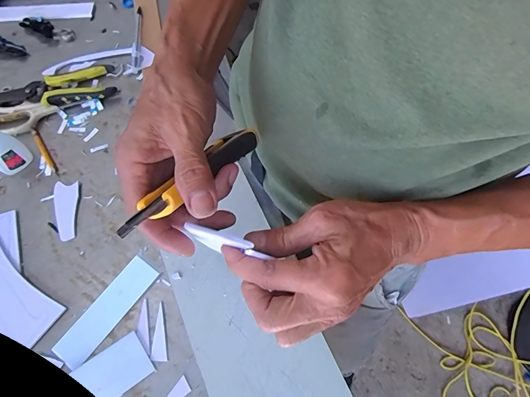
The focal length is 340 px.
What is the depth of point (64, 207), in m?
0.436
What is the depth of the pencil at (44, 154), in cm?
47.5
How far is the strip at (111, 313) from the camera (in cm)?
39.4
